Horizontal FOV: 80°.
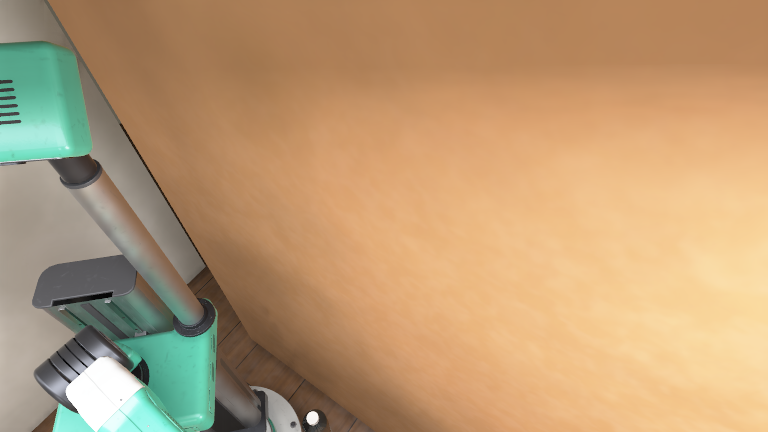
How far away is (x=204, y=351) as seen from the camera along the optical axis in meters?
0.971

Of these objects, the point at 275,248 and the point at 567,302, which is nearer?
the point at 567,302

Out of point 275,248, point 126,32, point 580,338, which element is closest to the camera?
point 580,338

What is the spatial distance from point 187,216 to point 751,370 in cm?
123.6

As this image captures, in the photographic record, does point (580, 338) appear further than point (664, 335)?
Yes

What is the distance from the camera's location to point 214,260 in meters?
1.454

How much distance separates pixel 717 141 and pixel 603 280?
199mm

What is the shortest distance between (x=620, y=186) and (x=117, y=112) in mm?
1031

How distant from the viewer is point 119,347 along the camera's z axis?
0.885 metres

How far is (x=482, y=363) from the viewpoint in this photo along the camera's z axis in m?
0.797

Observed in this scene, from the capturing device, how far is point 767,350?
0.415 m

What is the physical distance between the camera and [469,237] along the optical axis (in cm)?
56.4

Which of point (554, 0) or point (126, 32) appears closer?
point (554, 0)

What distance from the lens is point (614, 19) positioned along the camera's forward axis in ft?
0.990

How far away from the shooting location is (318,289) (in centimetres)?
104.5

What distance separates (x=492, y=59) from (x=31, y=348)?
6.523 ft

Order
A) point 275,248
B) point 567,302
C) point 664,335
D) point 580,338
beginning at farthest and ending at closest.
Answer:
point 275,248 → point 580,338 → point 567,302 → point 664,335

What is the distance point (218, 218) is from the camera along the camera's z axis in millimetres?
1121

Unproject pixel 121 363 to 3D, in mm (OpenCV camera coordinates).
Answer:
(-473, 266, 829)

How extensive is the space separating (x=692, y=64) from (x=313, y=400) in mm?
1925

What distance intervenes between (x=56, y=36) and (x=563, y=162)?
1446 mm

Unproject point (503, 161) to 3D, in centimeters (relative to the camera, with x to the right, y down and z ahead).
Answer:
(11.5, -5.3, 44.5)

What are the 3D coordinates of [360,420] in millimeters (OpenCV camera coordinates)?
(-96, 839, 1890)
